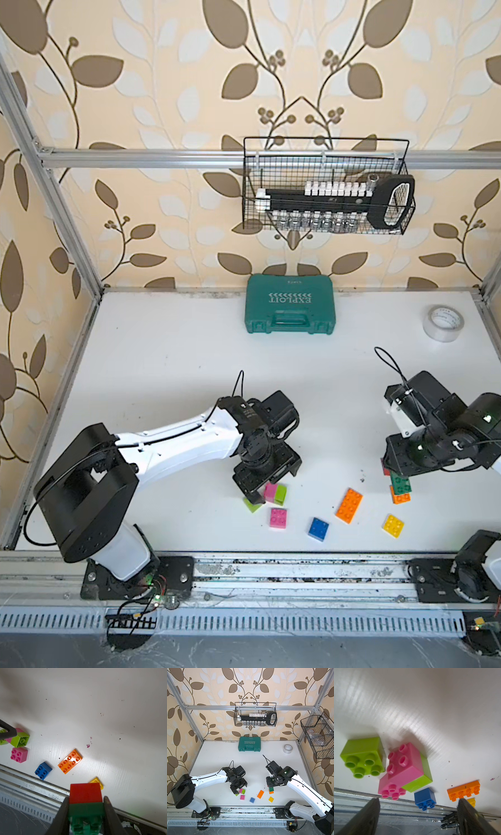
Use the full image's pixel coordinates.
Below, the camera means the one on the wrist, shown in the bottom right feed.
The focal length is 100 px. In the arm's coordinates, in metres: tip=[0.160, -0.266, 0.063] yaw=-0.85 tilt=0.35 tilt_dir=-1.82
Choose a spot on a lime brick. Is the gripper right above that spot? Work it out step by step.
Lime brick: at (363, 757)
Where the gripper would land: (414, 780)
Gap right in the picture ≈ -0.044 m
Gap up in the picture ≈ 0.032 m
Picture right, in the arm's axes = (cos(yaw), sin(yaw)) = (cos(-0.85), sin(-0.85)) = (0.660, -0.751)
Picture up, in the arm's axes = (-sin(yaw), cos(yaw)) = (0.751, 0.660)
Move = gap right × picture right + gap up × picture up = -0.044 × (0.660, -0.751) + 0.032 × (0.751, 0.660) = (-0.005, 0.054) m
New position = tip + move = (0.160, -0.266) + (-0.005, 0.054) = (0.155, -0.212) m
Distance to move = √((-0.005)² + 0.054²) = 0.054 m
Lined up (within 0.02 m)? 0.054 ≥ 0.02, so no
